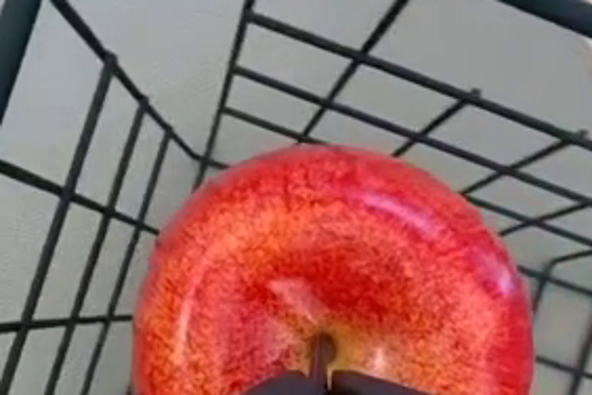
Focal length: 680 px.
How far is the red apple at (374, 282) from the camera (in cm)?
13.1
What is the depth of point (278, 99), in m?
0.24
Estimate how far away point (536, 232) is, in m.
0.25
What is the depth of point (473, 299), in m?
0.12
